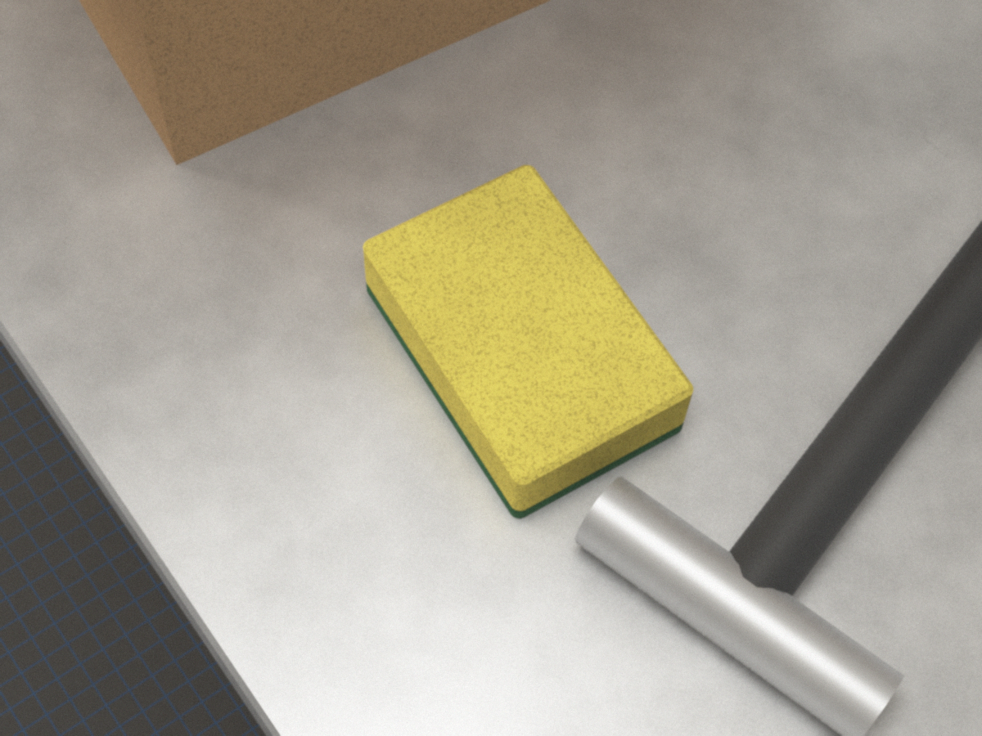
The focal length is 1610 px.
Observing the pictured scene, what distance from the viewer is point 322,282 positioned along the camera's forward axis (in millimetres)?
592

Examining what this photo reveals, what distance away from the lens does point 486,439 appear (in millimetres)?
532

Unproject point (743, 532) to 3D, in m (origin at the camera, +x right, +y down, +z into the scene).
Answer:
(0.084, 0.055, 0.535)

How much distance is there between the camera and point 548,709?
520 mm

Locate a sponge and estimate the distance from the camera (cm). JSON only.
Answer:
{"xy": [525, 339], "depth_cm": 54.6}

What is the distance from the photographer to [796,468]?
540 millimetres

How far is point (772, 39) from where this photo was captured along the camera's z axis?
650mm

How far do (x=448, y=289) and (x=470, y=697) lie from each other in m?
0.138

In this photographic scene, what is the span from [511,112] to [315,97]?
0.250ft

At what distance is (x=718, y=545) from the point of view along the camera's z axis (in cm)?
52.7

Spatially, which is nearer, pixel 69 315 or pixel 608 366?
pixel 608 366

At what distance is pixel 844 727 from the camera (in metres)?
0.503

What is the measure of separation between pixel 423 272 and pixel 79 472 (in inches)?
32.47

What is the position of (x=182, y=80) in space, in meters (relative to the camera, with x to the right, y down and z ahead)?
(-0.110, -0.103, 0.576)

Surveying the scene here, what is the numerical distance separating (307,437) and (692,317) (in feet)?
0.480

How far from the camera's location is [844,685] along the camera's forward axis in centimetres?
50.0

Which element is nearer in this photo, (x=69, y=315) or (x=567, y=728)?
(x=567, y=728)

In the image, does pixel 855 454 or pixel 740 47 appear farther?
pixel 740 47
